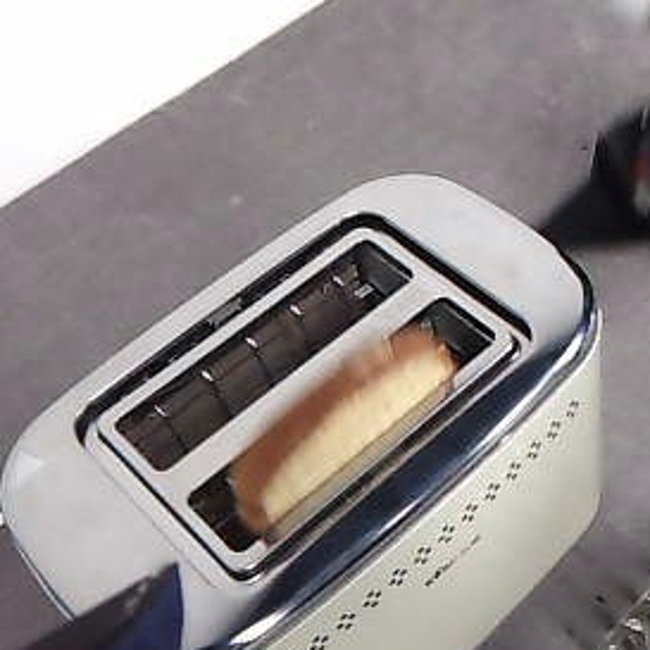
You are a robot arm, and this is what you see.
### I'd like the distance from the camera to the toaster near 322,627. Answer in centimetres.
~42 centimeters

### Ignore everything else; how wide is the bread near 401,372? Answer in centimetres.
~3 centimeters

### real length of the bread near 401,372? Answer in centimetres.
~11 centimeters

### depth from camera for the bread near 401,372
Answer in centimetres.
~44 centimeters

